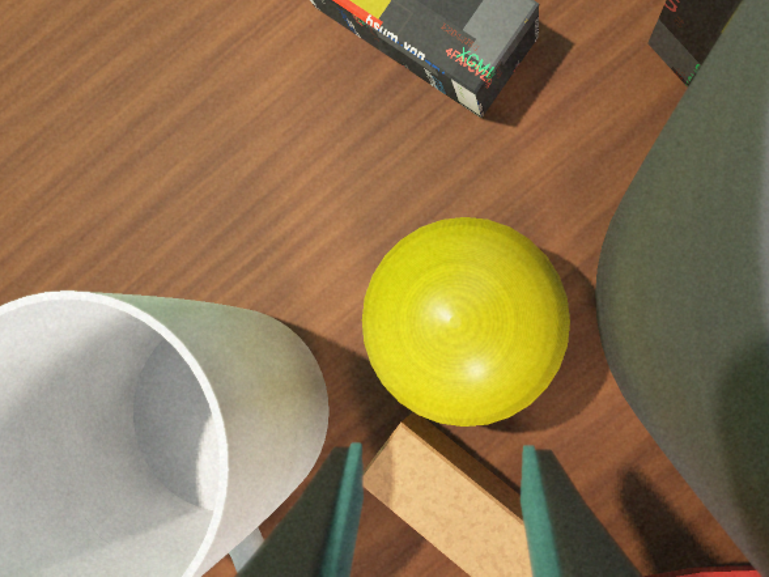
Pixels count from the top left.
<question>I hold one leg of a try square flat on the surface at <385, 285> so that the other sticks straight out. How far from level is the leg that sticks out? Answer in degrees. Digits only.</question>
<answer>41</answer>
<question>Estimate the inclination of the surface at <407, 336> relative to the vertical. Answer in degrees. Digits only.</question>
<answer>65</answer>
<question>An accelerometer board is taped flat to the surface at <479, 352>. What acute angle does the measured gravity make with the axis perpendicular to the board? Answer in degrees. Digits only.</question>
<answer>21</answer>
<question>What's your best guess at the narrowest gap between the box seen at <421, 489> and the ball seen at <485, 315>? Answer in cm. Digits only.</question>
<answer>0.5</answer>
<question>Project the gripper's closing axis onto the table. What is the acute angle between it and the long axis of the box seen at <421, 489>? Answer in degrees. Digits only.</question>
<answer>37</answer>
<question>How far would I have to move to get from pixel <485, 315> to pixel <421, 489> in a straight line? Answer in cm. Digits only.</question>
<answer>5.9</answer>
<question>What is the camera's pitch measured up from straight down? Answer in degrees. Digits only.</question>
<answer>11</answer>
